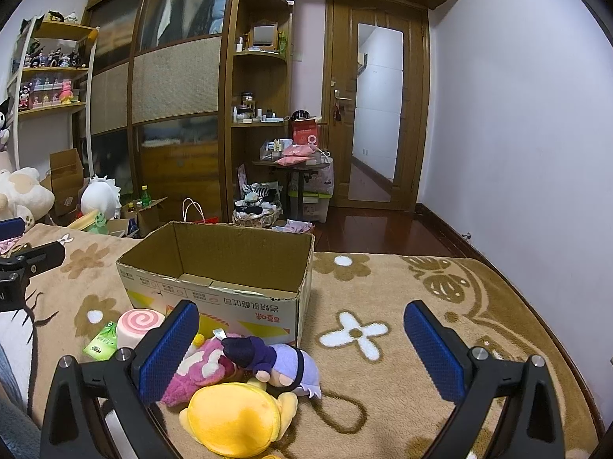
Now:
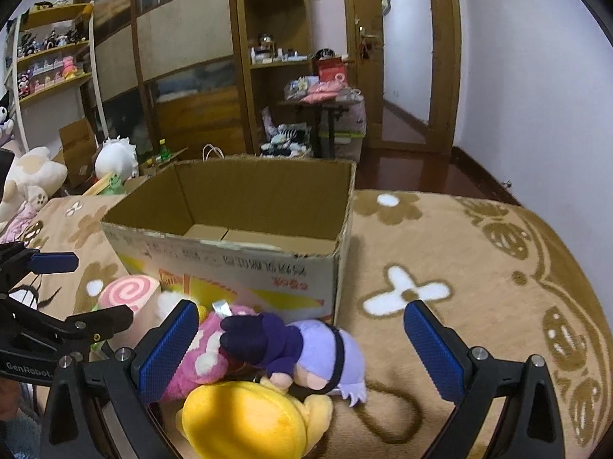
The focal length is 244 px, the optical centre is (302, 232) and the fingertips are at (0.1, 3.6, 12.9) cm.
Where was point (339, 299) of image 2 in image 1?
[300, 332]
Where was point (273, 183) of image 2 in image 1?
[252, 246]
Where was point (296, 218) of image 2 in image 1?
[268, 274]
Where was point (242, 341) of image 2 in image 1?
[238, 351]
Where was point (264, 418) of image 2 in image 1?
[251, 403]
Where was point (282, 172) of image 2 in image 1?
[258, 239]
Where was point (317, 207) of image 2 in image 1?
[284, 266]
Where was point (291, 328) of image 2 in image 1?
[268, 347]
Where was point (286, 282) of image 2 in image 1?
[265, 316]
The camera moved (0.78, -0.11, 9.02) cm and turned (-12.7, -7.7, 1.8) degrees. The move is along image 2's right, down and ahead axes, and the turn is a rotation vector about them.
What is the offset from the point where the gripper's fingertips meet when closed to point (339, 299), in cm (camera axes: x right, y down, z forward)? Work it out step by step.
Match in image 1: (300, 332)
Lens distortion: too large to triangulate
Estimated depth ≈ 20.6 cm
Right of the camera ≈ 3.2 cm
Down from the camera ≈ 5.9 cm
From the fingertips = (right, down, depth) - fingertips = (3.2, 5.9, 20.6) - (0.1, 3.6, 12.9) = (3.1, 2.3, 7.7) cm
Would the fingertips close on that exact spot? no
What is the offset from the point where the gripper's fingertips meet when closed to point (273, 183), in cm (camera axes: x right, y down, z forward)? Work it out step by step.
Match in image 1: (252, 246)
Lens distortion: small
Without the rotation = (252, 246) rotated by (12.7, 7.7, -1.8) degrees = (285, 193)
Parallax in x = 285 - 273 = 12 px
Pixels from centre = 285 - 302 = -17 px
Depth = (focal length × move right - pixels from centre × move ahead) / parallax = (244 × 0.78 - (-17) × 9.02) / 12 = (190.32 - (-153.34)) / 12 = 343.66 / 12 = 28.6 cm
Right of the camera ≈ -3.4 cm
Down from the camera ≈ -5.9 cm
From the fingertips = (right, down, depth) - fingertips = (-3.4, -5.9, 28.6) - (0.1, 3.6, 12.9) = (-3.5, -9.5, 15.7) cm
Would the fingertips close on that exact spot? no
